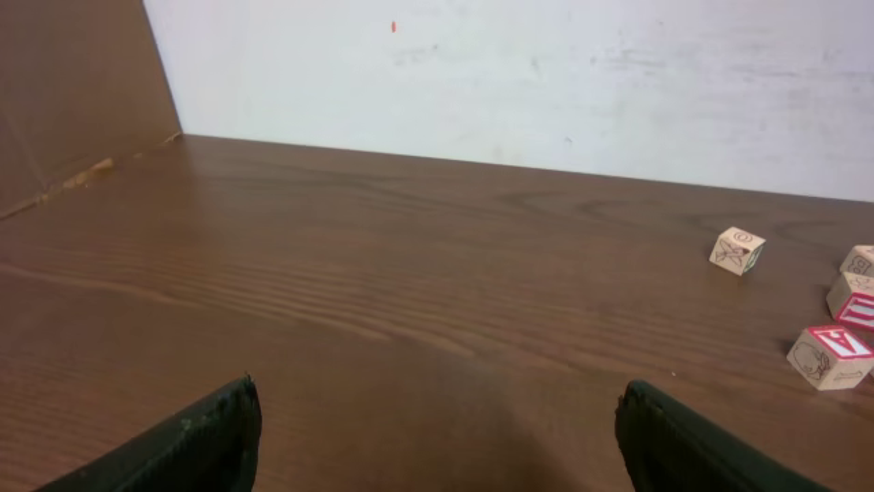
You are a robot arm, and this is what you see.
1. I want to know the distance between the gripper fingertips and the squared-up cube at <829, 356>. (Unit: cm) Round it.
32 cm, roughly.
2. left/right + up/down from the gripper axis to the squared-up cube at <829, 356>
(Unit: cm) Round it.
Shift 25 cm right and 12 cm down.
